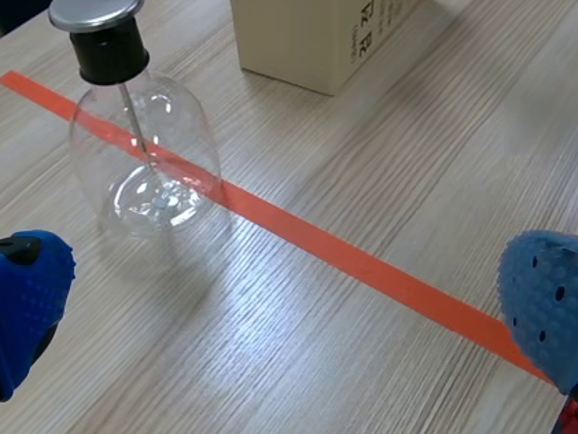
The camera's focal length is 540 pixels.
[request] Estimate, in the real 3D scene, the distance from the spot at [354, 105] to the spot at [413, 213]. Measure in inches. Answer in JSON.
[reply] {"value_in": 4.6}
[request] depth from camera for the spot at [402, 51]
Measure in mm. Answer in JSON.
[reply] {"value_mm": 475}
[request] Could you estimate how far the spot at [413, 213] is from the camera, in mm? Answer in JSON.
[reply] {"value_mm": 365}
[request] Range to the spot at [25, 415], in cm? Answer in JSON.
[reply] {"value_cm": 29.3}
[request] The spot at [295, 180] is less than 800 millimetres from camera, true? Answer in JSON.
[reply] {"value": true}
